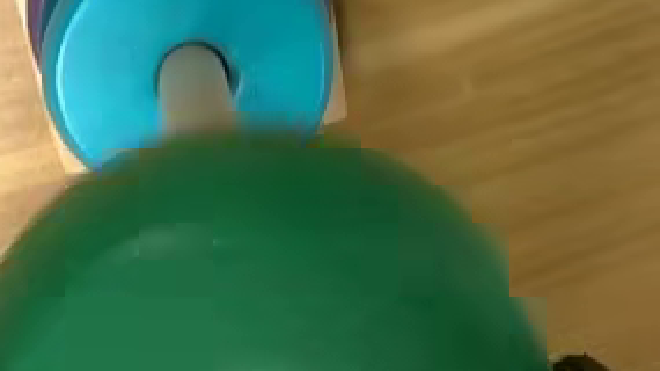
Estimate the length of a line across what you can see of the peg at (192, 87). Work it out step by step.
Actual span ≈ 1.3 cm
Endpoints: (158, 93), (227, 81)
Span in pixels = √((227 - 158)² + (93 - 81)²) = 70 px
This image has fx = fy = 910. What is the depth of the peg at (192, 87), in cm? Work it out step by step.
Distance from the camera = focal length · actual span / span in pixels = 910 · 1.3 / 70 = 16.9 cm
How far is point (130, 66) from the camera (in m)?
0.187
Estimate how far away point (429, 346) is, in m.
0.080
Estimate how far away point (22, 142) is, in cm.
27.5
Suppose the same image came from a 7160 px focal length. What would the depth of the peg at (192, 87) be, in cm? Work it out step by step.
Distance from the camera = focal length · actual span / span in pixels = 7160 · 1.3 / 70 = 133.0 cm
